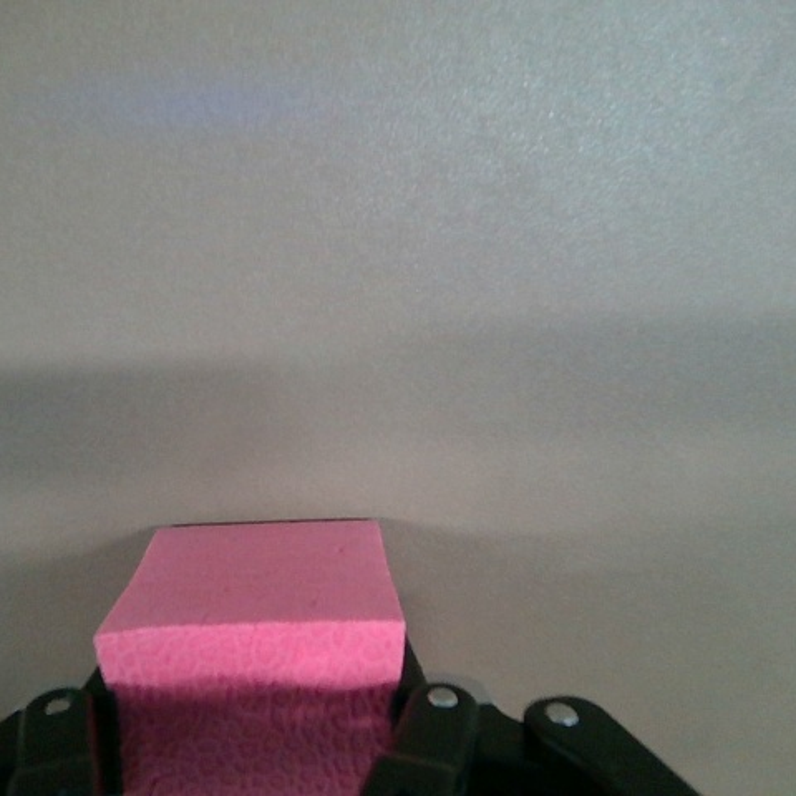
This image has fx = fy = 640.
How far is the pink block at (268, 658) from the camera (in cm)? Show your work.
Physical span ≈ 5.5 cm
Edges: (98, 658), (402, 658)
Apparent span = 402 - 98 = 304 px
Depth = focal length × physical span / apparent span = 640 × 5.5 / 304 = 11.6 cm
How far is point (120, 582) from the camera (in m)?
0.179
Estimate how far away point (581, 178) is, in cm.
15.6
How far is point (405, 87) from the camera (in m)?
0.152
